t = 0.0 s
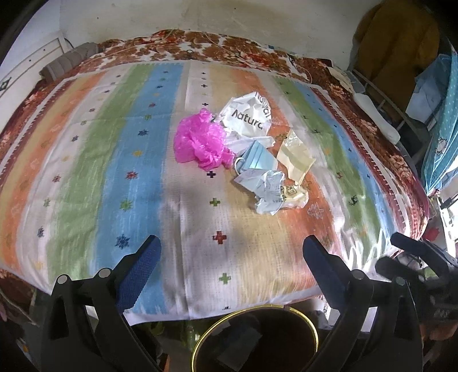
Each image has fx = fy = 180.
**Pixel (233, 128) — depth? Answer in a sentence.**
Pixel (233, 128) sits 33.8 centimetres from the camera.

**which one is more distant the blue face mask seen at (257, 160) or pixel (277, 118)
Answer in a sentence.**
For the blue face mask seen at (257, 160) versus pixel (277, 118), the deeper object is pixel (277, 118).

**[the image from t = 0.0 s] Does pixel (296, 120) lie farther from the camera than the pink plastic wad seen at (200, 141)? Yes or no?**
yes

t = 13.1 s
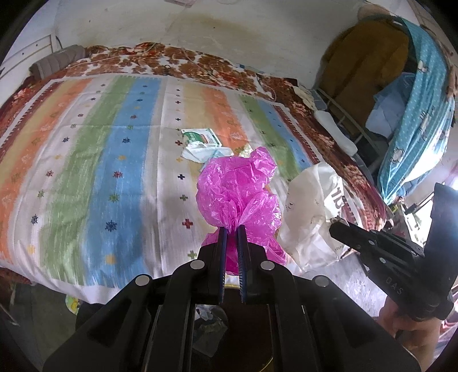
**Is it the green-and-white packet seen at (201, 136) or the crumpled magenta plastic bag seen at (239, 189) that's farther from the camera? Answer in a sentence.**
In terms of distance to the camera, between the green-and-white packet seen at (201, 136) and the crumpled magenta plastic bag seen at (239, 189) the larger belongs to the green-and-white packet.

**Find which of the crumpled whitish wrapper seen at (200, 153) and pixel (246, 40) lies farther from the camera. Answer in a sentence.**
Ranking the crumpled whitish wrapper seen at (200, 153) and pixel (246, 40) by depth, the farther comes out as pixel (246, 40).

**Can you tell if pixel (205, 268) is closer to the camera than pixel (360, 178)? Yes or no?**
yes

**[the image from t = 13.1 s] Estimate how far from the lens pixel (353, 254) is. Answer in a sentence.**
The distance from the camera to pixel (353, 254) is 130.1 centimetres.

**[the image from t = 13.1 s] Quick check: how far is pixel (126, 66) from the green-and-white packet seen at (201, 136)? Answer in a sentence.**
The straight-line distance between pixel (126, 66) and the green-and-white packet seen at (201, 136) is 70.7 centimetres.

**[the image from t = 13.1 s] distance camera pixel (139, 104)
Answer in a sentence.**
The camera sees pixel (139, 104) at a depth of 49.0 centimetres.

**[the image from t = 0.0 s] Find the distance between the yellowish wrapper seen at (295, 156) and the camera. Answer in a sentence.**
The camera is separated from the yellowish wrapper seen at (295, 156) by 31.2 centimetres.

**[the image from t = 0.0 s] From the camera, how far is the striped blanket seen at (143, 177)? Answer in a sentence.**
The picture puts the striped blanket seen at (143, 177) at a depth of 27.9 centimetres.

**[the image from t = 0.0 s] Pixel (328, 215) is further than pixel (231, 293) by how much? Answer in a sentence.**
How much farther pixel (328, 215) is than pixel (231, 293) from the camera: 10.6 centimetres.

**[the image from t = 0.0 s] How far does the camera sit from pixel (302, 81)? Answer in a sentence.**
Pixel (302, 81) appears at a camera distance of 75.8 centimetres.

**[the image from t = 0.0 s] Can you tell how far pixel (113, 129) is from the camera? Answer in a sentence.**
The distance between the lens and pixel (113, 129) is 32.5 centimetres.

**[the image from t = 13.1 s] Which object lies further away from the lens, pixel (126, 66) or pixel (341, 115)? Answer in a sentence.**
Between pixel (126, 66) and pixel (341, 115), the object deeper in the scene is pixel (341, 115).

